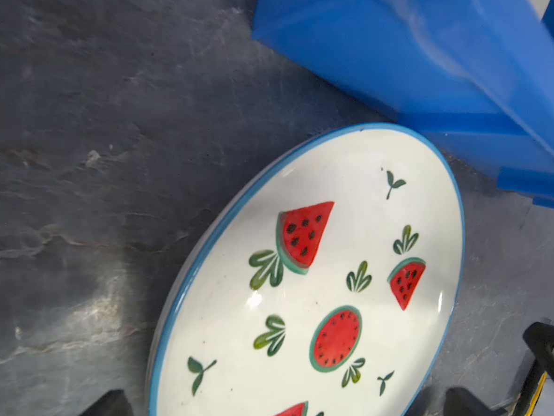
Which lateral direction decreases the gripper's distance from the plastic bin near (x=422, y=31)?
right
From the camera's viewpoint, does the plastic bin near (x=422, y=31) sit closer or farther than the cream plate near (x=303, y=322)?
closer
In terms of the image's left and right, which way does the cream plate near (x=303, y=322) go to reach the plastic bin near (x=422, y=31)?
right
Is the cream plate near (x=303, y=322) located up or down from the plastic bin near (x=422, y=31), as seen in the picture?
down
